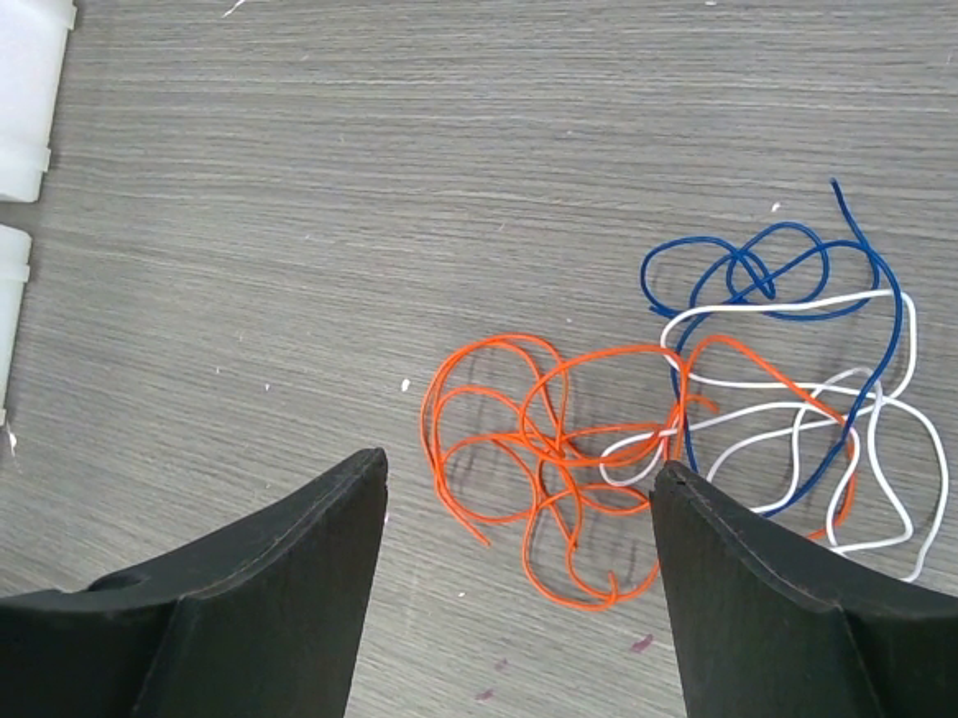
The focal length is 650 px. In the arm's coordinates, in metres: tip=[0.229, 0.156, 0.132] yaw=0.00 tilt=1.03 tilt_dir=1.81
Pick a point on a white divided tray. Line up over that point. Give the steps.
White divided tray: at (35, 25)
Spot straight below the gripper: (628, 469)
Gap right in the picture: about -0.334 m
Gap up in the picture: about 0.252 m
Picture right, in the arm's axes = (cos(yaw), sin(yaw)) = (cos(0.00), sin(0.00)) = (1.000, 0.000)
Picture up, in the arm's axes = (-sin(yaw), cos(yaw)) = (0.000, 1.000)
Move = gap right * picture right + gap up * picture up = -0.334 * (1.000, 0.000) + 0.252 * (0.000, 1.000) = (-0.334, 0.252) m
Target = tip + move = (0.229, 0.156) + (-0.334, 0.252) = (-0.105, 0.408) m
Distance to move = sqrt((-0.334)^2 + 0.252^2) = 0.418 m
Already lined up (within 0.02 m)? 0.418 >= 0.02, so no
